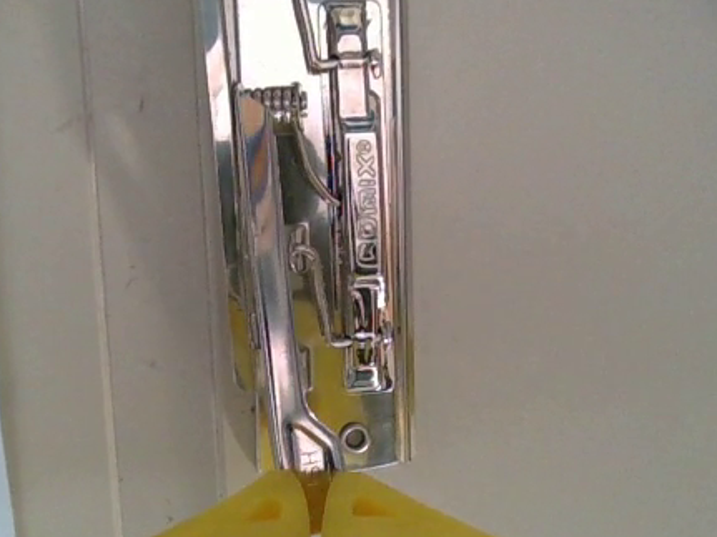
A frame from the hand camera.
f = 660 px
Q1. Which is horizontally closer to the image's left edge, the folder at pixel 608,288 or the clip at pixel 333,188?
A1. The clip.

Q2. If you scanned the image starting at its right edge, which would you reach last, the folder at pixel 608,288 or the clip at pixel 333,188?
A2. The clip.

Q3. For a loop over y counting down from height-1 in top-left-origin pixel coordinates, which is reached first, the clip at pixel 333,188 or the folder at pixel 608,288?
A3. The folder.

